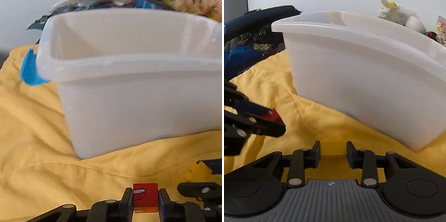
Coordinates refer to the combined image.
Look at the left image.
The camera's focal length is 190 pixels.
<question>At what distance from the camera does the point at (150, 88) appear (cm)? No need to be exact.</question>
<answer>Approximately 17cm.</answer>
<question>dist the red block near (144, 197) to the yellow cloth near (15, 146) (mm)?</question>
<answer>Close to 184mm.</answer>
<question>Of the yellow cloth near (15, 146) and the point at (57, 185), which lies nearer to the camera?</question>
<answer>It's the point at (57, 185).</answer>
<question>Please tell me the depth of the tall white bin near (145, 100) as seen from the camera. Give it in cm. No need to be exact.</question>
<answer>Roughly 18cm from the viewpoint.</answer>
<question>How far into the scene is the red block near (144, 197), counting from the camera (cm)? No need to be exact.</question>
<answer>Around 13cm.</answer>
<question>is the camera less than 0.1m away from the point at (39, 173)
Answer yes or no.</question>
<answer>no</answer>
